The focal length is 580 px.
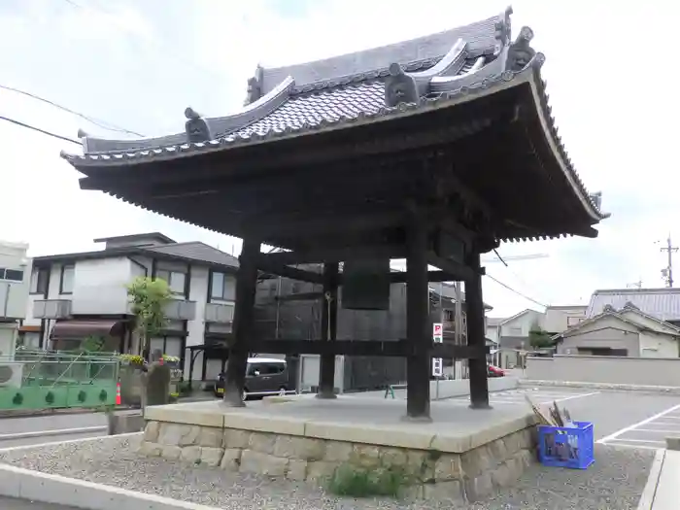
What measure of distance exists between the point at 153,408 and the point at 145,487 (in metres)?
1.85

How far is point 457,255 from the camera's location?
315 inches

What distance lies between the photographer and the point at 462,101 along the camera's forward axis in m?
5.33

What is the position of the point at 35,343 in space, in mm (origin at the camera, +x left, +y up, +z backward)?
(17330, -5030, -32844)

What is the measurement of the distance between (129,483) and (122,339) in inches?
930

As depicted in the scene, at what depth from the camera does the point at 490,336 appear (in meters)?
68.7

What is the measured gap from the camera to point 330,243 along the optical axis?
8.67m

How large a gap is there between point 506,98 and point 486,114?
26 cm

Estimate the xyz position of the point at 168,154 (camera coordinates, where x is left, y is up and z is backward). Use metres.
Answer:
(2.04, 1.19, -6.88)

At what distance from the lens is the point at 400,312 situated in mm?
21250

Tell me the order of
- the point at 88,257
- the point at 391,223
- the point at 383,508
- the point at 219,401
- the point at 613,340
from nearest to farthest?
the point at 383,508, the point at 391,223, the point at 219,401, the point at 88,257, the point at 613,340

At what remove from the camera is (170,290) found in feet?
88.5

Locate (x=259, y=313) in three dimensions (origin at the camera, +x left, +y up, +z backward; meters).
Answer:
(3.56, -2.59, -25.64)

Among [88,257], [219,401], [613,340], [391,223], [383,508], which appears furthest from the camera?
[613,340]

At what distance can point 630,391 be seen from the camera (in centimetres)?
3105

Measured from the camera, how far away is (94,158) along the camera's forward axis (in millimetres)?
7148

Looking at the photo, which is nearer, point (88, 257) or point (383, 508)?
point (383, 508)

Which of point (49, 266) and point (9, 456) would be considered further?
point (49, 266)

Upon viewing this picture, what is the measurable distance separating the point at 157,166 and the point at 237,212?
5.17 ft

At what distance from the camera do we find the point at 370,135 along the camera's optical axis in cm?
610

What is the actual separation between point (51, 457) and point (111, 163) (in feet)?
12.8

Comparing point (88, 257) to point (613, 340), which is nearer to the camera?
point (88, 257)

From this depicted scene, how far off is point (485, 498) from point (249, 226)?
4.60 meters
